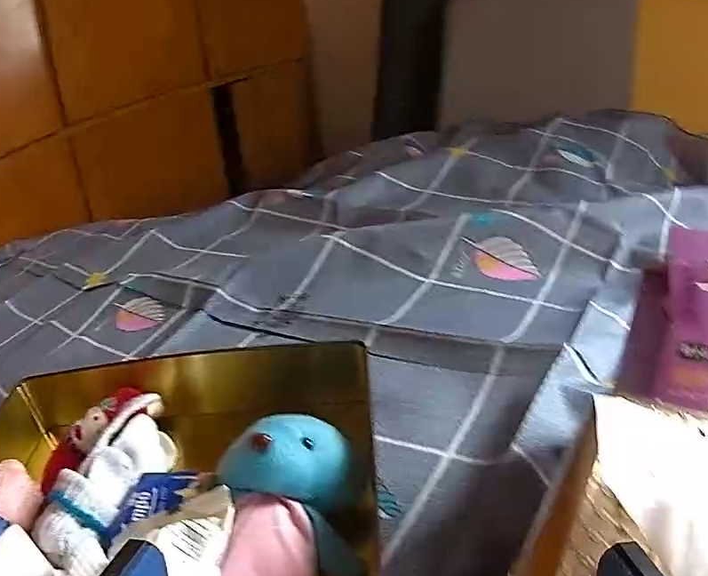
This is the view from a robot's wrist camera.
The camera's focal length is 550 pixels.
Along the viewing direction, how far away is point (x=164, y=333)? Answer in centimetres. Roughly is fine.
50 cm.
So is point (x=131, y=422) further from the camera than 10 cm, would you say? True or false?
True.
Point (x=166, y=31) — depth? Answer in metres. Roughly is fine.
1.06 m.
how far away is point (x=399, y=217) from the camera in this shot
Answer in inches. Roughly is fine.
25 in.
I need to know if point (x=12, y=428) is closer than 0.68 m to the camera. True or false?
True.
